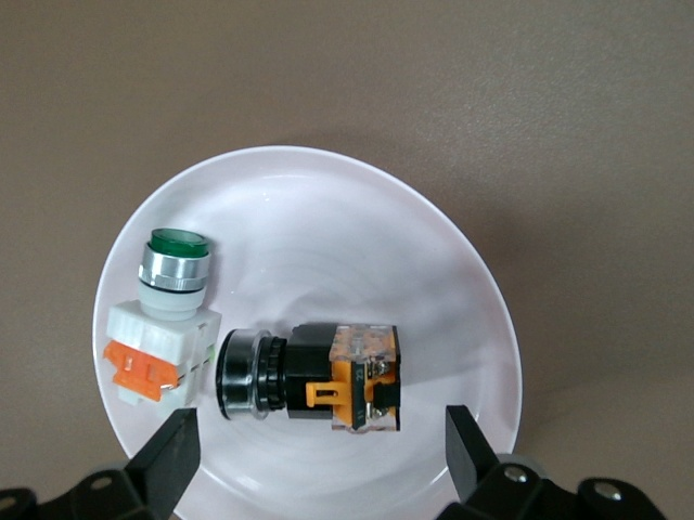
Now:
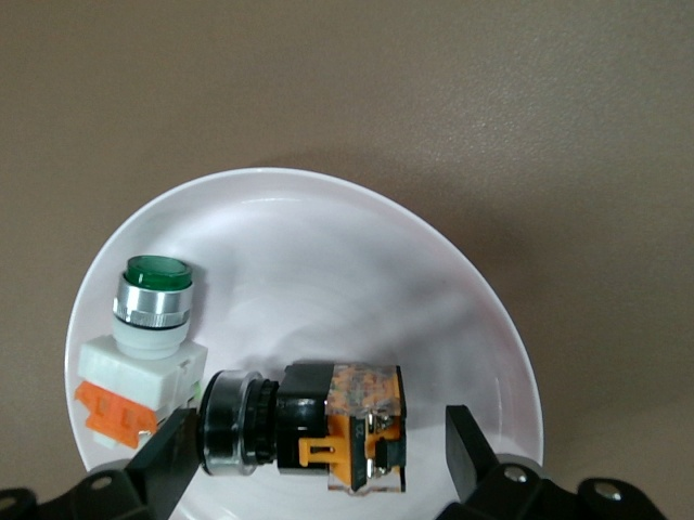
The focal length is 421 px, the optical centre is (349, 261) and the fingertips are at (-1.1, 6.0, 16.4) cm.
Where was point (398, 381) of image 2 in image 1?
[394, 337]
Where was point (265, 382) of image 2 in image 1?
[274, 339]
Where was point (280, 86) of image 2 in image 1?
[287, 73]
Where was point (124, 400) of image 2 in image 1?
[148, 356]
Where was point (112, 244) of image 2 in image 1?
[136, 217]
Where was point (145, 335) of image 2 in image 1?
[168, 297]
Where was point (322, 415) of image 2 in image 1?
[327, 363]
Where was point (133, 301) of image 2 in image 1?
[157, 266]
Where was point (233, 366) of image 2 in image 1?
[246, 327]
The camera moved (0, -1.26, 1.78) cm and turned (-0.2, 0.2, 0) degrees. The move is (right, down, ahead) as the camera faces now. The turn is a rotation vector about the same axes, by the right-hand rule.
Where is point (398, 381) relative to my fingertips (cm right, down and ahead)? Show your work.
Same point in image 1: (394, 337)
Lens distortion: small
Corrected for the turn = (394, 337) rotated by (0.2, -0.2, 0) degrees = (392, 335)
Shift in y = 335 - 381 = -46 px
Pixels from centre = 335 - 261 = 74 px
Depth = (focal length * move down - pixels from centre * move ahead) / shift = (421 * (-1.26) - 74 * 1.78) / (-46) = (-530.46 - 131.72) / (-46) = -662.18 / (-46) = 14.4 cm
Right of the camera = (x - centre x) * depth / focal length = (398 - 349) * 14.4 / 421 = 1.7 cm
Down from the camera = (y - centre y) * depth / focal length = (381 - 261) * 14.4 / 421 = 4.1 cm
Offset = (right, down, depth) - fingertips = (1.7, 4.1, 14.4) - (-1.1, 6.0, 16.4) = (2.8, -1.9, -2.0) cm
Between the fingers? no
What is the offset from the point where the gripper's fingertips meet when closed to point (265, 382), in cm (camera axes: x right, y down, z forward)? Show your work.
Same point in image 1: (274, 339)
Lens distortion: small
Corrected for the turn = (274, 339) rotated by (0.2, -0.2, 0) degrees = (273, 338)
Shift in y = 338 - 382 = -44 px
Pixels from centre = 338 - 261 = 77 px
Depth = (focal length * move down - pixels from centre * move ahead) / shift = (421 * (-1.26) - 77 * 1.78) / (-44) = (-530.46 - 137.06) / (-44) = -667.52 / (-44) = 15.2 cm
Right of the camera = (x - centre x) * depth / focal length = (265 - 349) * 15.2 / 421 = -3.0 cm
Down from the camera = (y - centre y) * depth / focal length = (382 - 261) * 15.2 / 421 = 4.4 cm
Offset = (right, down, depth) - fingertips = (-3.0, 4.4, 15.2) - (-1.1, 6.0, 16.4) = (-1.9, -1.6, -1.2) cm
Between the fingers? maybe
